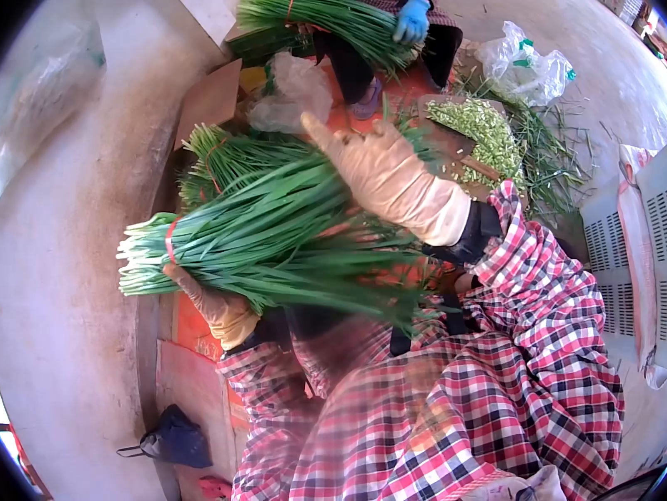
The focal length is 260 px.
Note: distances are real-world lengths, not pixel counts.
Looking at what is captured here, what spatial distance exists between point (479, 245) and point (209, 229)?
27.9 cm

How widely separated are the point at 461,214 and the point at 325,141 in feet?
0.508

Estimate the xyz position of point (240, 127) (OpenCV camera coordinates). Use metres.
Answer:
(-0.399, -0.521, 0.951)

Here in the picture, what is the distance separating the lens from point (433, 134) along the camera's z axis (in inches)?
27.22

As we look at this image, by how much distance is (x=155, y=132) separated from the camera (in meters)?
0.885

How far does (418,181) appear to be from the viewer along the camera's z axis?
0.232m

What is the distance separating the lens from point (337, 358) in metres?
0.443

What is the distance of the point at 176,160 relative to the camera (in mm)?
1033

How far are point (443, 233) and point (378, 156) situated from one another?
0.314ft

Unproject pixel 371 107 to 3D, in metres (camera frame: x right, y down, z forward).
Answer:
(0.142, -0.558, 0.883)

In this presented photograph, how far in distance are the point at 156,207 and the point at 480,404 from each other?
1313mm

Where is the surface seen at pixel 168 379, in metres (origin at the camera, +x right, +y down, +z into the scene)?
(-0.792, 0.609, 0.919)

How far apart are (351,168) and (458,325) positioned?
12.12 inches

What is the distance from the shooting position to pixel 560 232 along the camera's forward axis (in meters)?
0.660

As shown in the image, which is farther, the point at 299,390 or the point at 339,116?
the point at 339,116

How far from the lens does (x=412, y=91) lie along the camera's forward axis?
888 mm

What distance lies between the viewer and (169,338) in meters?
0.958

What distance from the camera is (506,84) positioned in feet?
2.461

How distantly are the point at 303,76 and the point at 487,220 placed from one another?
3.145ft
